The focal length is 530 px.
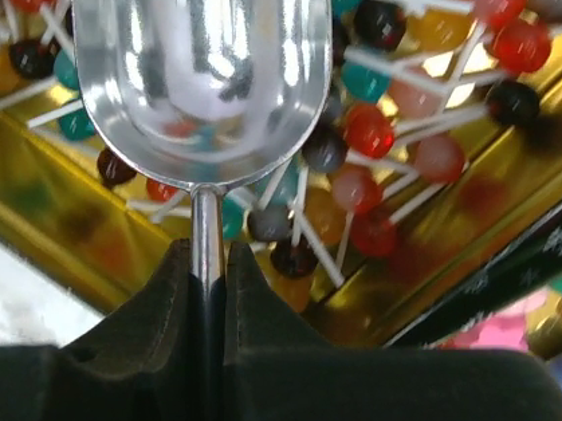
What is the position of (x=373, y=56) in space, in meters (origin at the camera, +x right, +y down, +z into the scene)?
(0.026, -0.043, 0.149)

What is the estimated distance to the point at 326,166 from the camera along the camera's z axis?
0.162m

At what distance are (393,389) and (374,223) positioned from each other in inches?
5.57

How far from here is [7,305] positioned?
0.737 ft

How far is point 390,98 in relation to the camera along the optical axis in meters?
0.157

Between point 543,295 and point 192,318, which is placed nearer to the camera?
point 192,318

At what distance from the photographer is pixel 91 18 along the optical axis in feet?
0.377

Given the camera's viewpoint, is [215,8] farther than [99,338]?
Yes

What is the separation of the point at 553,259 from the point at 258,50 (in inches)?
3.42

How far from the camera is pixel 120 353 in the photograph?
0.243 ft

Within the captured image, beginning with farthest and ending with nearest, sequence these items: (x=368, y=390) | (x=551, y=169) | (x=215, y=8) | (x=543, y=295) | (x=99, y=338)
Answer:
(x=543, y=295) → (x=551, y=169) → (x=215, y=8) → (x=99, y=338) → (x=368, y=390)

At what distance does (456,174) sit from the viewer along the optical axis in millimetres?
164

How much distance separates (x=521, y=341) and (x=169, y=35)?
0.503 ft

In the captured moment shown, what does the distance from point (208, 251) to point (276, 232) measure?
0.060 m

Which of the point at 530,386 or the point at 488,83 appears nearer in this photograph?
the point at 530,386

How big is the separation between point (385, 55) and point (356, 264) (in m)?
0.072

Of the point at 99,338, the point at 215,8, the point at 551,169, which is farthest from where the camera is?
the point at 551,169

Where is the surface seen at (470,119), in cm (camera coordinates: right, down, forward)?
(5.5, -2.7, 15.7)

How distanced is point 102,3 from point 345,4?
67 millimetres

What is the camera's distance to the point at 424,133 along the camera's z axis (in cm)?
15.8

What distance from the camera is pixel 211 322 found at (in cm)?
9.5

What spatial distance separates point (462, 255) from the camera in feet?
0.496

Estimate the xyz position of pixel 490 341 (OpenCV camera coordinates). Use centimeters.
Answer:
(7.0, 4.4, 18.6)
